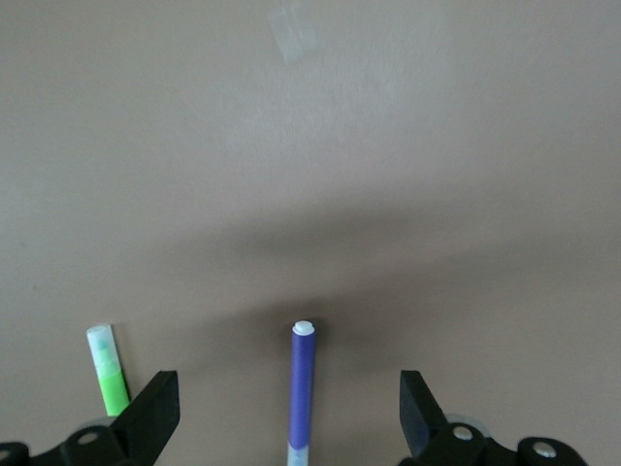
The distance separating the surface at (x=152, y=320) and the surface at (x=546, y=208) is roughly 0.283 m.
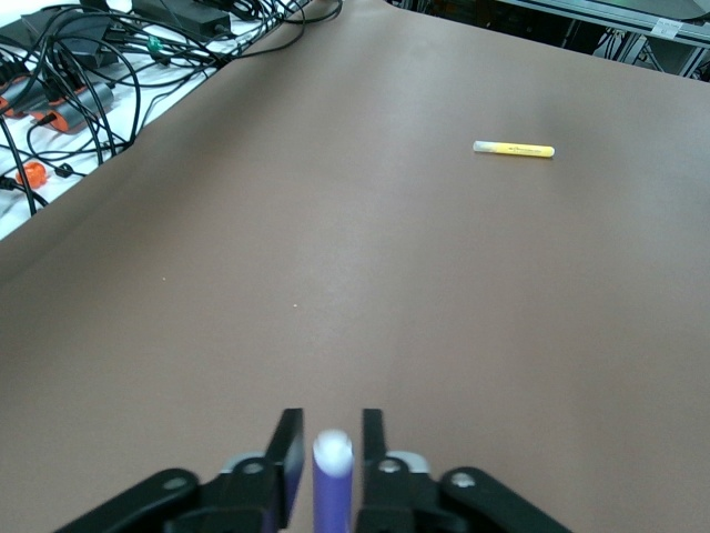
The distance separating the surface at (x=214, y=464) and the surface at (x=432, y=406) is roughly 0.179 m.
